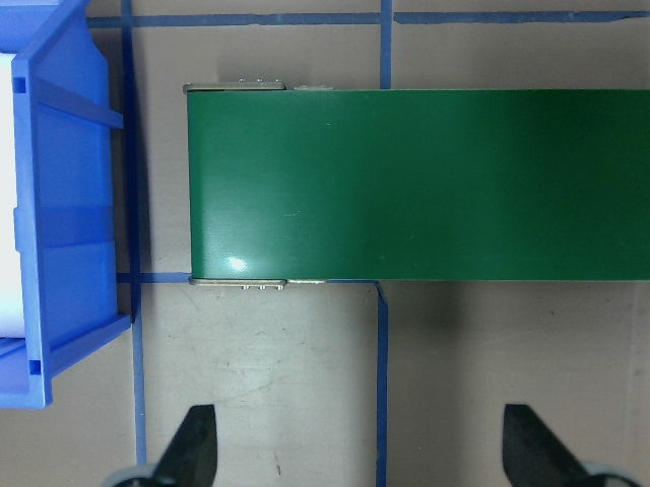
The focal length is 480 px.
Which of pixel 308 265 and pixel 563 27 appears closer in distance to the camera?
pixel 308 265

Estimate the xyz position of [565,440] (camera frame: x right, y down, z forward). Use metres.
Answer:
(0.233, 0.198, 0.474)

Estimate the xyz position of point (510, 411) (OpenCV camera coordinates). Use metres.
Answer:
(0.056, 0.054, 0.151)

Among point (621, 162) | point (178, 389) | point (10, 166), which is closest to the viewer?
point (621, 162)

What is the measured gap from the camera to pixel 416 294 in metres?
0.463

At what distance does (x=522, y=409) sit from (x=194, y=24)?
1.422 feet

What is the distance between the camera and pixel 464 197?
38.8 cm

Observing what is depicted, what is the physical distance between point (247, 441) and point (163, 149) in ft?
0.995

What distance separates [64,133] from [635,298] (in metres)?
0.531

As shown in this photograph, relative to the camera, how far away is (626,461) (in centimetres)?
47.6

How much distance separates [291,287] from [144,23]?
11.23 inches

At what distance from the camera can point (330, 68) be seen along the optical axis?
17.48 inches

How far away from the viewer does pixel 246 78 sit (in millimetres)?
447

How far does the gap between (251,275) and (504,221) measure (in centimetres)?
21.3

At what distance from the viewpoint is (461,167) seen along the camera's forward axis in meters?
0.386

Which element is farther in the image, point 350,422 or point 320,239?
point 350,422

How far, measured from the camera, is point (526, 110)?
0.380m

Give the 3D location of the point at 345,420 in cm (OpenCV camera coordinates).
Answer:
(1.3, 17.9, 47.8)

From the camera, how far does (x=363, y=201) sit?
1.280ft

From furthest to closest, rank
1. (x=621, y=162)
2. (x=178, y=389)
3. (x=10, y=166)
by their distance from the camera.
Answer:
1. (x=178, y=389)
2. (x=10, y=166)
3. (x=621, y=162)

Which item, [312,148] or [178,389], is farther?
[178,389]

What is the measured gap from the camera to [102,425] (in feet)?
1.595

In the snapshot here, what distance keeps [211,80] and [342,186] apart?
17.3 centimetres
